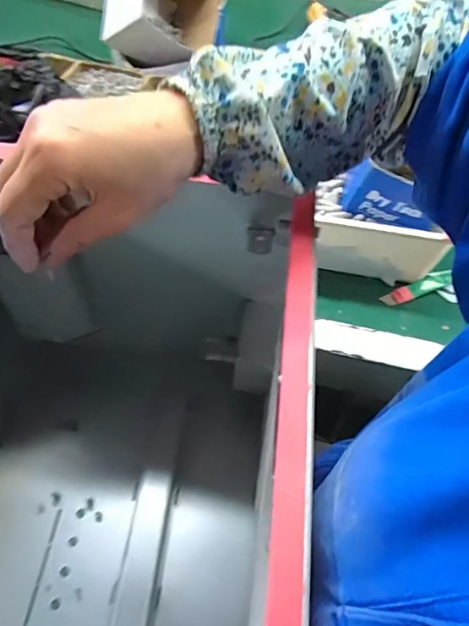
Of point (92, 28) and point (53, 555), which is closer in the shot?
point (53, 555)

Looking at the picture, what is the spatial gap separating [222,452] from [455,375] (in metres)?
0.376

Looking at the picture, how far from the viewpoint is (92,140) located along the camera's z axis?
220 millimetres

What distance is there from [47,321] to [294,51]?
368mm

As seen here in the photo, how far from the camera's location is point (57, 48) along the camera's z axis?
0.976 m

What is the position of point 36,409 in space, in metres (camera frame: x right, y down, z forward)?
(-0.223, 0.109, 0.547)

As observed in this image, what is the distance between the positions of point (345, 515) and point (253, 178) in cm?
18.1

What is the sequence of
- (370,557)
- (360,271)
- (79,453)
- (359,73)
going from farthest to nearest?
(360,271) → (79,453) → (359,73) → (370,557)

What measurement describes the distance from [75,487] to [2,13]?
45.14 inches

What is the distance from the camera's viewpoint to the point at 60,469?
20.65 inches

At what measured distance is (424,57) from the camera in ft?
0.879

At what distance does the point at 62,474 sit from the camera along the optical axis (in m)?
0.521

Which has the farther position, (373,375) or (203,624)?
(373,375)

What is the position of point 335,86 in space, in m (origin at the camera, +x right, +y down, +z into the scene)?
(0.056, -0.124, 0.266)

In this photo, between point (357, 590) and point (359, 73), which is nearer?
point (357, 590)

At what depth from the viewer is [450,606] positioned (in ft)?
0.584

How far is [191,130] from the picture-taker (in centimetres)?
23.8

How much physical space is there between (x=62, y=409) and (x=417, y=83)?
0.482m

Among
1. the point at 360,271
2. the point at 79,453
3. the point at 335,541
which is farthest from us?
the point at 360,271

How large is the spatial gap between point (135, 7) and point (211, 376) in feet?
1.719

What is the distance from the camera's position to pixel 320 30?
0.882 feet

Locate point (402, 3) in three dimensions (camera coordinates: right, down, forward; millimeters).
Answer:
(413, -759, 1195)

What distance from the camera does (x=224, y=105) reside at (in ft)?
0.772
